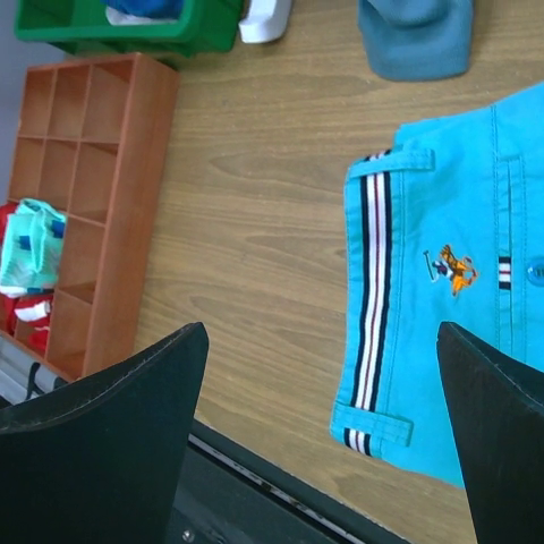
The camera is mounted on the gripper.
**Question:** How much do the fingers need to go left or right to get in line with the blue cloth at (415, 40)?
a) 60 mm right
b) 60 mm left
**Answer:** a

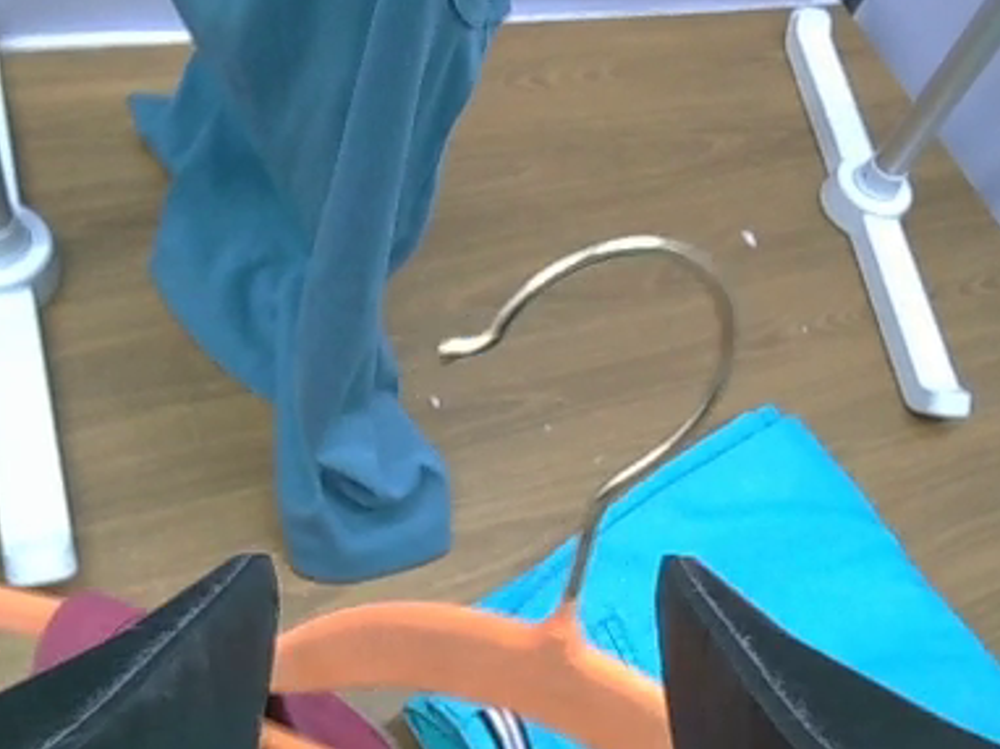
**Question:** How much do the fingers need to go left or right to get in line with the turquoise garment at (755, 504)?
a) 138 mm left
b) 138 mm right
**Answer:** b

